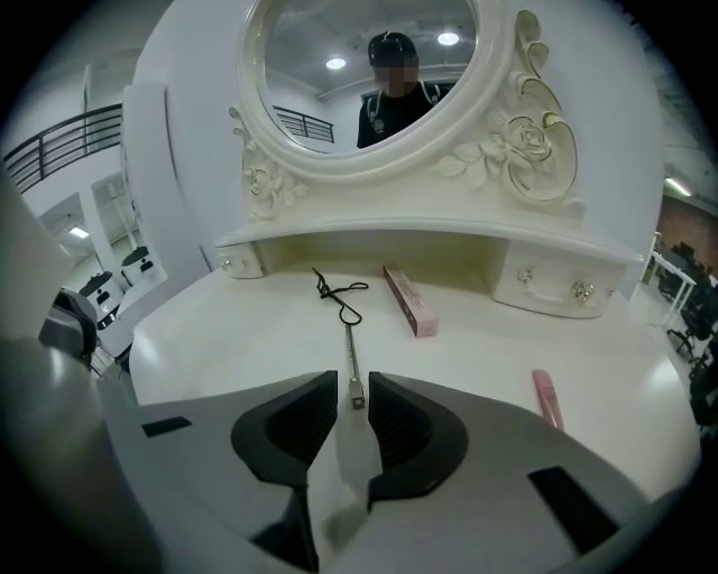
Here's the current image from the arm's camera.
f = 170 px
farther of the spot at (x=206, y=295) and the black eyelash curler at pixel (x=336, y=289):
The spot at (x=206, y=295)
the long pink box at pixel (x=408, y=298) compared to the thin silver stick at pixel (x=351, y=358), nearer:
The thin silver stick
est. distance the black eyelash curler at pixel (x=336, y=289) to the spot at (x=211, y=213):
76.3cm
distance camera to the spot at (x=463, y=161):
18.1cm
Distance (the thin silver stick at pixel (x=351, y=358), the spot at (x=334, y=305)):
8.2cm
